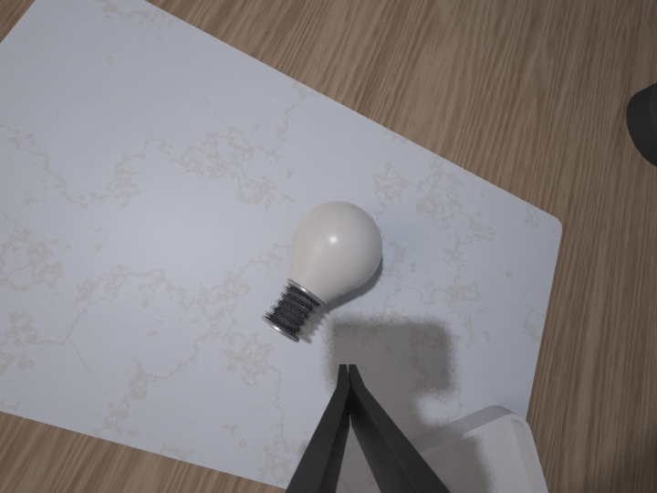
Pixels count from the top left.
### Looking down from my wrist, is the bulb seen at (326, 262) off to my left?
Yep.

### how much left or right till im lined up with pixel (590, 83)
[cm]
Right: 25.7 centimeters.

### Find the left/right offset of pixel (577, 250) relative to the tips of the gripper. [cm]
Right: 21.2 centimeters.

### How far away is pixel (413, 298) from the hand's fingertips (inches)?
3.4 inches.

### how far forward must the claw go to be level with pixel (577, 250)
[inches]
4.3 inches.

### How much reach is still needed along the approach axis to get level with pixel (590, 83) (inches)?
5.8 inches.

